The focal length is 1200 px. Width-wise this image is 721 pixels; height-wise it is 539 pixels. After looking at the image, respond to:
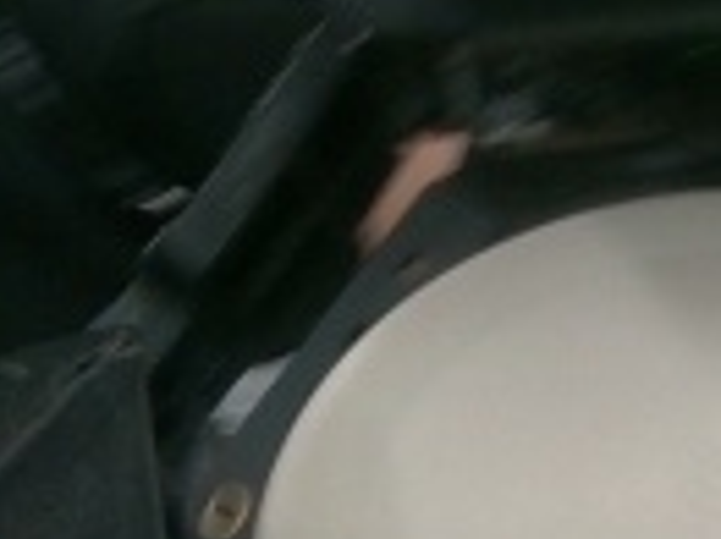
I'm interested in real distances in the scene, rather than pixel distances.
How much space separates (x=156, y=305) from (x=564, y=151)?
0.169 feet

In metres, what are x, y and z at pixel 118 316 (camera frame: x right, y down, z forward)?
(-0.027, 0.006, 0.151)

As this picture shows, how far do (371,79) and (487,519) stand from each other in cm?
6.6

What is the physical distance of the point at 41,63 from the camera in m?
0.29

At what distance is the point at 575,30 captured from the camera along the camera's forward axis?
0.387ft

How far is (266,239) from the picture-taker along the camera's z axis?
0.502 feet

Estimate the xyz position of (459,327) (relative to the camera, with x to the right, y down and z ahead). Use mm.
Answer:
(10, 6, 114)

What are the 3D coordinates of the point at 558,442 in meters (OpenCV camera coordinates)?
(0.017, 0.015, 0.102)

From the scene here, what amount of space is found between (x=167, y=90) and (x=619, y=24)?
0.17 metres

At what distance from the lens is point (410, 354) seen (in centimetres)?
11.3

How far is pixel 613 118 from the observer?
135mm

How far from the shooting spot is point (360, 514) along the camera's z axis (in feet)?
0.33

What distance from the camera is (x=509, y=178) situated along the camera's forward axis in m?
0.14

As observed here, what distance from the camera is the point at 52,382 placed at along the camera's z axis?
83 mm

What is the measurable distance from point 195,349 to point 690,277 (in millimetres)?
65

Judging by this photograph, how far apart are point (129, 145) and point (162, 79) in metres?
0.02

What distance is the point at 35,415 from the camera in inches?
3.11

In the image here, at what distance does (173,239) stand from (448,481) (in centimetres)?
5.9
